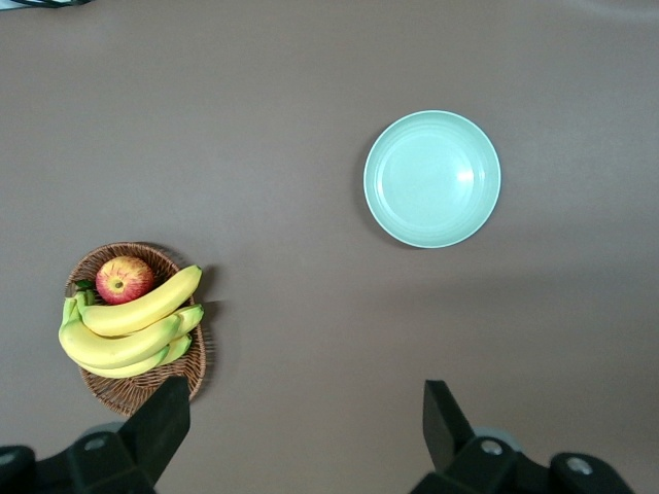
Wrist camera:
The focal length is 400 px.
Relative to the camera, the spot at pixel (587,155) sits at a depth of 0.59 m.
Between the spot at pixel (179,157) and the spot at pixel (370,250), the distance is 0.32 m.
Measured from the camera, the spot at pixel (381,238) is 0.61 m away.
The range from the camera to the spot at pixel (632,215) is 0.60 m.
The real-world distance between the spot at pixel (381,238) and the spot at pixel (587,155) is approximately 0.33 m.
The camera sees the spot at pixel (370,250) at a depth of 0.61 m.
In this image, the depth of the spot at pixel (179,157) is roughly 0.61 m.
